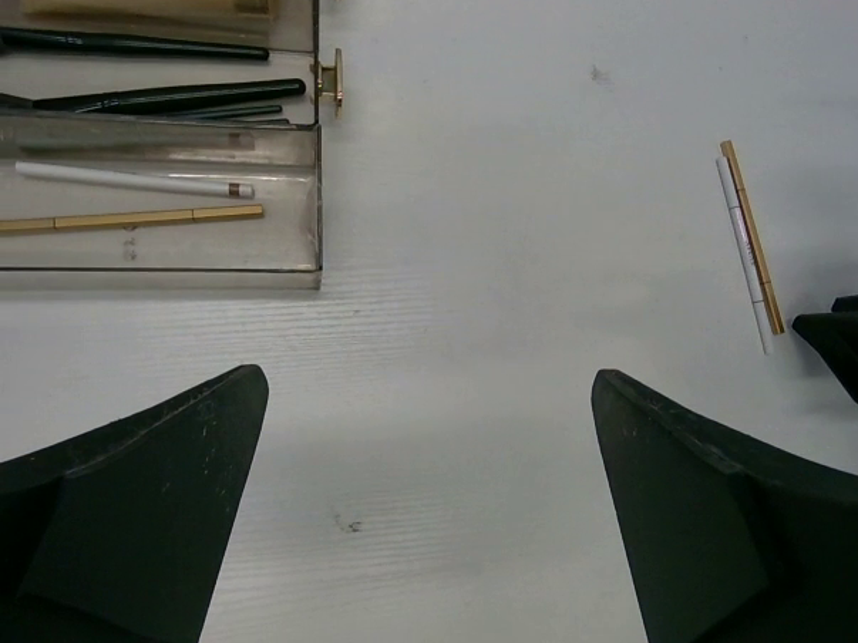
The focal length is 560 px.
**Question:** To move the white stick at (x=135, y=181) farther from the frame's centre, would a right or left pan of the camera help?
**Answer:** right

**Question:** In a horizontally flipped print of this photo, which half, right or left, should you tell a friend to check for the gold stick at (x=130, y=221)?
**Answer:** right

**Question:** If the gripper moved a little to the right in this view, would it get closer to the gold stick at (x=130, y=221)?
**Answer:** no

